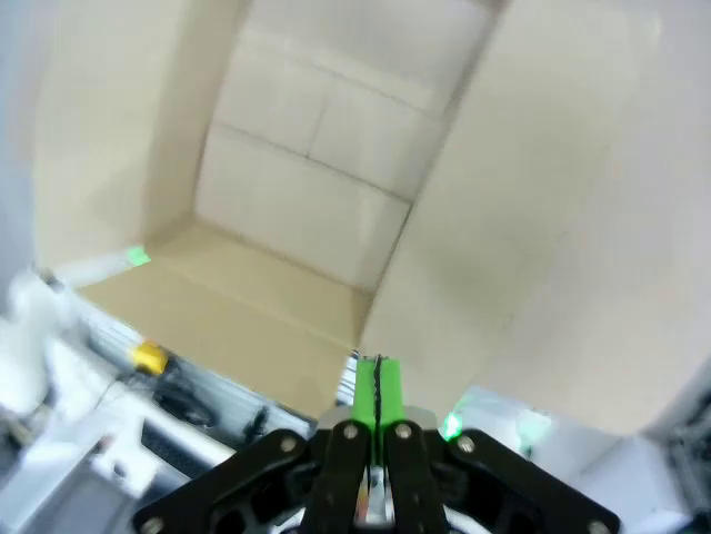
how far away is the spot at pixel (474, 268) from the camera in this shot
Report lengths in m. Around 0.301m.
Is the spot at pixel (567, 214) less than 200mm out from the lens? No.
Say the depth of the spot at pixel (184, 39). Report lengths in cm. Around 29.7cm.
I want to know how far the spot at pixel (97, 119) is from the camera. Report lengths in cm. Around 27.2cm.
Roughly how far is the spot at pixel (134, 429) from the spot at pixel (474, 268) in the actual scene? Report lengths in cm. Around 98.3cm.
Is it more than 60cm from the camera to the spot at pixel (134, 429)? Yes.
